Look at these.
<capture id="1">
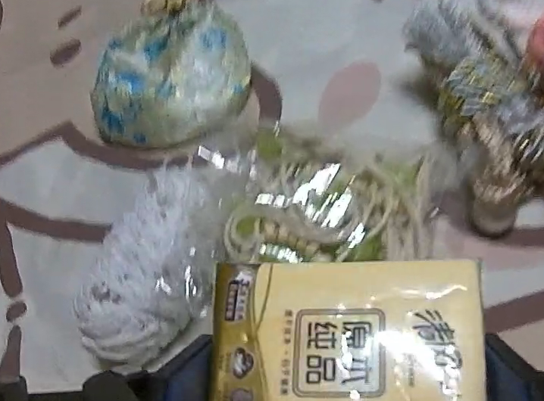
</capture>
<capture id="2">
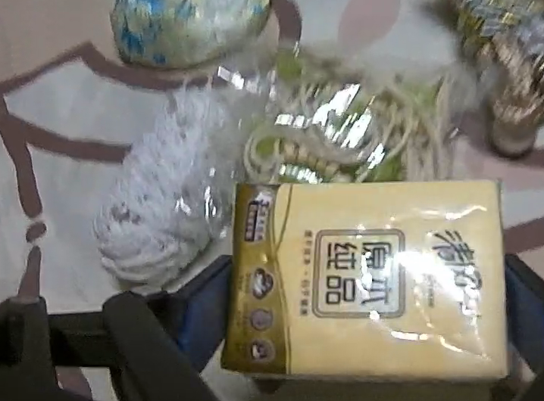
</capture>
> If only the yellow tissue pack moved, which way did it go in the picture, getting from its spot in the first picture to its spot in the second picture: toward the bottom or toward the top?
Toward the top
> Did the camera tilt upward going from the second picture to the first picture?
Yes
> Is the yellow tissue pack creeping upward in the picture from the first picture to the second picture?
Yes
